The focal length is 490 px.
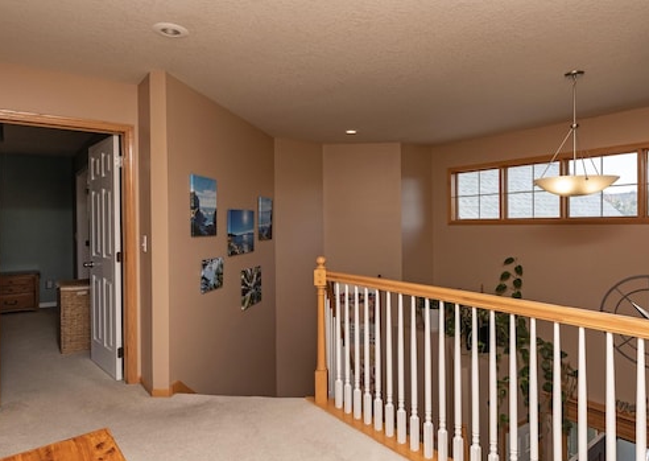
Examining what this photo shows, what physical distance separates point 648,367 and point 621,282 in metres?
0.81

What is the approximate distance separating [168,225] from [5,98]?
1.35 meters

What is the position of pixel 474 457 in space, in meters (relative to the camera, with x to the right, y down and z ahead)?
(0.71, 1.08, 2.30)

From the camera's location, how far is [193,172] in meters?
3.94

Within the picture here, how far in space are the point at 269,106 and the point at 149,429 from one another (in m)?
2.87

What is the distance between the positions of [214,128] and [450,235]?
3592 millimetres

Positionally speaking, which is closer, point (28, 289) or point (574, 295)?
point (574, 295)

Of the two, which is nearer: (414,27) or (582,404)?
(582,404)

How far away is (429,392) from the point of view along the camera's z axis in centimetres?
262

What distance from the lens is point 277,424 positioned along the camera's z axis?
2.96 m

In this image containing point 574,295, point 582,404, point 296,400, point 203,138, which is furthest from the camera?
point 574,295

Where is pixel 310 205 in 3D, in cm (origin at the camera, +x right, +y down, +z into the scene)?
(-18, -32, 633)

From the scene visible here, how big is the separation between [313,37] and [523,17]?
3.80 feet

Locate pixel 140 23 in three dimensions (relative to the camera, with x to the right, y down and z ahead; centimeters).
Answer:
(-101, -113, 275)

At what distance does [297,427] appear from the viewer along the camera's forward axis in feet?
9.61

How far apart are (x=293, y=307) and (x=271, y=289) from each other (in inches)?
18.3

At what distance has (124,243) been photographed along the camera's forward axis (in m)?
3.84

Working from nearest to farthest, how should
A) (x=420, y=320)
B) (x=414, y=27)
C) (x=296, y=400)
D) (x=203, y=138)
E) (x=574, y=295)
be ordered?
(x=414, y=27) → (x=296, y=400) → (x=203, y=138) → (x=574, y=295) → (x=420, y=320)

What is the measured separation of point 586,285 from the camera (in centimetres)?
512

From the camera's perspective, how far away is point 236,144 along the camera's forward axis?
4.82 metres

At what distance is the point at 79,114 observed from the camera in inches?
143

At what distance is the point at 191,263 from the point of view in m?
3.91

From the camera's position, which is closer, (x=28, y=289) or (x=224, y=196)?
(x=224, y=196)
